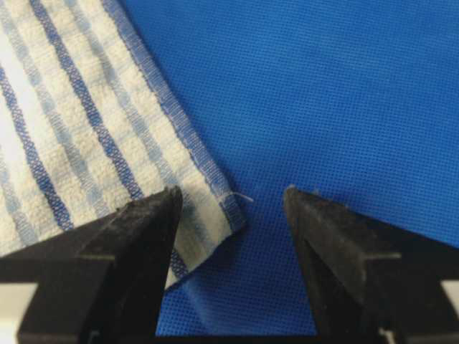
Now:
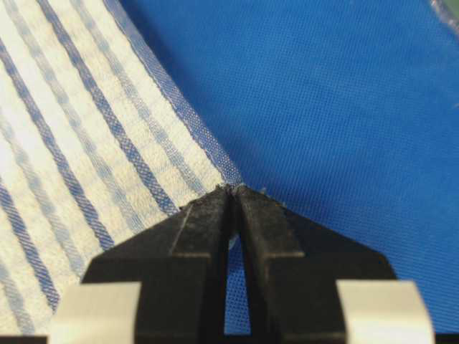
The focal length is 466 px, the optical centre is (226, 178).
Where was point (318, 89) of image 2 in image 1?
[326, 61]
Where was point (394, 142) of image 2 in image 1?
[411, 116]
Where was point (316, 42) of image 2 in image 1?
[323, 11]
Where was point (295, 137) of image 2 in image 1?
[302, 113]
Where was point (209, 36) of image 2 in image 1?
[207, 7]
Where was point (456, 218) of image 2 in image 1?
out of view
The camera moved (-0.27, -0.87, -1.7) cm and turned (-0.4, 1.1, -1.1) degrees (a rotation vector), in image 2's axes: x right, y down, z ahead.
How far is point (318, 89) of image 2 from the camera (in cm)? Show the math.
Match in image 1: (326, 61)
Lens distortion: small
Without the rotation = (326, 61) rotated by (0.4, -1.1, 1.1) degrees = (319, 60)
Disparity in y = 60 - 89 = -29 px
Pixels from centre = 60 - 178 = -118 px
Depth = (focal length · move down - pixels from centre · move ahead) / disparity = (466 · (-0.87) - (-118) · (-1.7)) / (-29) = (-405.42 - 200.6) / (-29) = -606.02 / (-29) = 20.9 cm
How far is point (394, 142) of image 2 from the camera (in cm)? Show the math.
Match in image 1: (411, 116)
Lens distortion: small
Without the rotation = (411, 116) rotated by (0.4, -1.1, 1.1) degrees = (402, 117)
Disparity in y = 117 - 142 = -25 px
Pixels from centre = 117 - 178 = -61 px
Depth = (focal length · move down - pixels from centre · move ahead) / disparity = (466 · (-0.87) - (-61) · (-1.7)) / (-25) = (-405.42 - 103.7) / (-25) = -509.12 / (-25) = 20.4 cm
